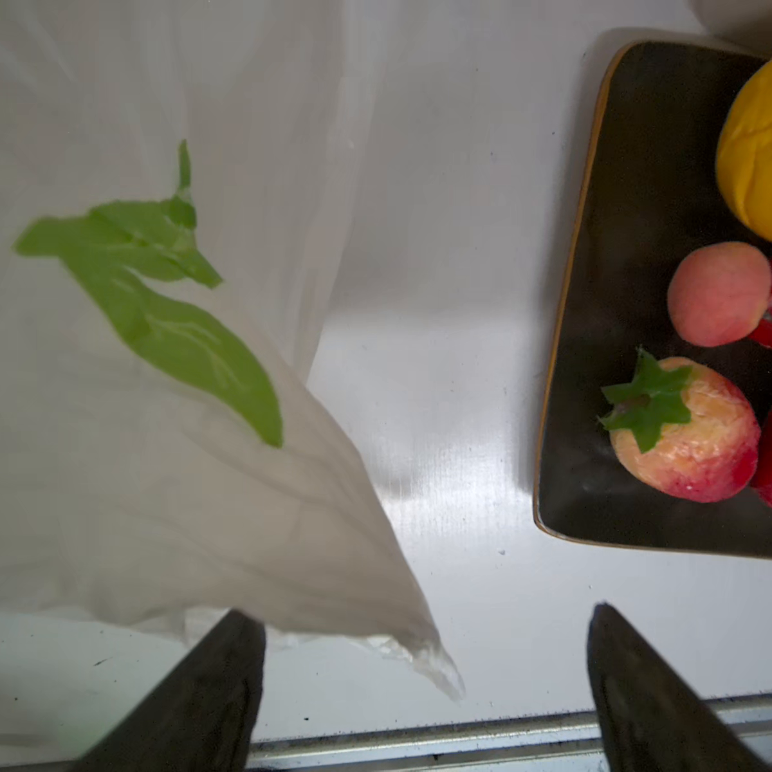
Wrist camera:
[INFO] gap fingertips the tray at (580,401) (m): 0.13
